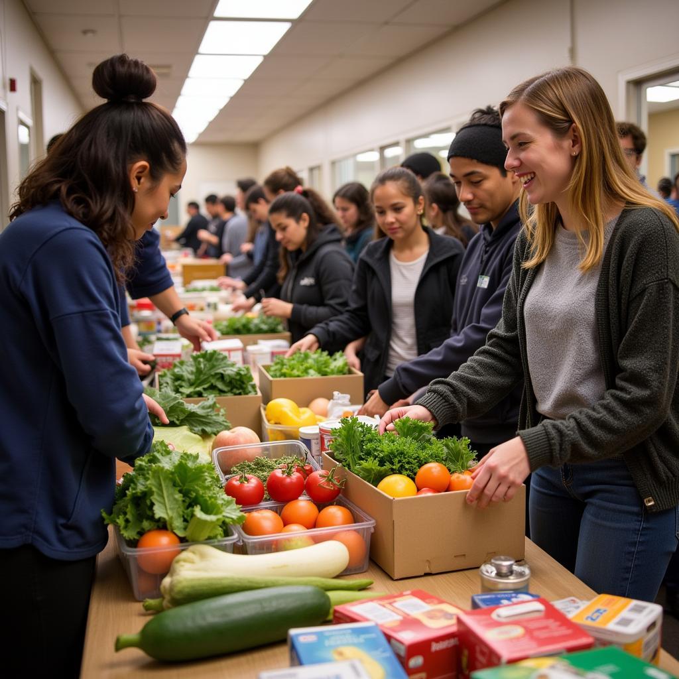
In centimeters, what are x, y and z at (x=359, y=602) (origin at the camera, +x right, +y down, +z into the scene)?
(3, 45, 126)

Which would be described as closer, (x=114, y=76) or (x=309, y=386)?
(x=114, y=76)

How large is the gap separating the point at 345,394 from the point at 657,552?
1188 mm

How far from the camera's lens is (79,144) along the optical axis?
1447 mm

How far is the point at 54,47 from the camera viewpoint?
7.32 m

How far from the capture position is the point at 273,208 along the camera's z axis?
4.22 metres

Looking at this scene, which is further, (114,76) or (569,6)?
(569,6)

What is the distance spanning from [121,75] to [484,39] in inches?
221

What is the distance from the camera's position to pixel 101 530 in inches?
56.9

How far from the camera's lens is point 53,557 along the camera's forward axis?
1.37 metres

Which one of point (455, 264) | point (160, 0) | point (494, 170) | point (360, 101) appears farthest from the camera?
point (360, 101)

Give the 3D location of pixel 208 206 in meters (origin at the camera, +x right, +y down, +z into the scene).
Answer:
(-2.23, -2.26, 12.66)

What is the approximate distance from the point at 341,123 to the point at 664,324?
9.92 m

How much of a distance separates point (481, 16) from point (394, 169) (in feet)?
12.8

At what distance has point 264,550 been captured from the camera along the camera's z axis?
148cm

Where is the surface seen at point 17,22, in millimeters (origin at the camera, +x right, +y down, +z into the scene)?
(-2417, -2377, 5582)

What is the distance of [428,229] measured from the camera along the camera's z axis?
10.8 feet

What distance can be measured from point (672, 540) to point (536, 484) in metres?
0.33

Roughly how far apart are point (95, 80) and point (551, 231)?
1041 millimetres

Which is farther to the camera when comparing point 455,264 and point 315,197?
point 315,197

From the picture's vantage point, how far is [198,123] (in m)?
13.7

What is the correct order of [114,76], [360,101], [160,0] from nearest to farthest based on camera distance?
[114,76]
[160,0]
[360,101]

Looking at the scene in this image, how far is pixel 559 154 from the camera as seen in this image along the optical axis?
1559mm
